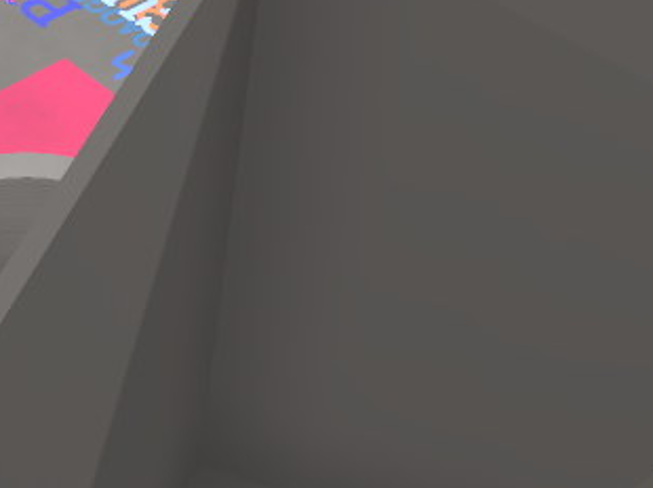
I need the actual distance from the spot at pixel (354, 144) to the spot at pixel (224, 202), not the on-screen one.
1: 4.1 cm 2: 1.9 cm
1
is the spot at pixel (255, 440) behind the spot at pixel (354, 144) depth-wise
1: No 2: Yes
2
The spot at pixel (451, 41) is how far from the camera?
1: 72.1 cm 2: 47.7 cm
2
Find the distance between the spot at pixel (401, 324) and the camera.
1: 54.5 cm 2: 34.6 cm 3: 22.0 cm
1
